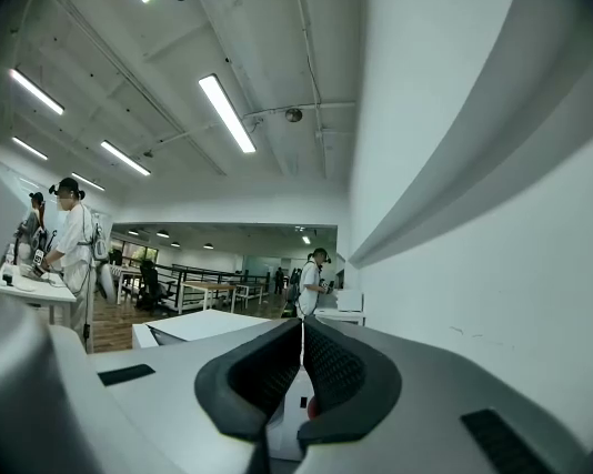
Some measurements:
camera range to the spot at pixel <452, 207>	0.46 meters
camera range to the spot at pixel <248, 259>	4.93 meters
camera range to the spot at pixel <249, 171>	3.49 meters
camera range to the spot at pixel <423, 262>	0.66 meters
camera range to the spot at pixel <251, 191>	3.41 meters
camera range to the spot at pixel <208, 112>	2.08 meters
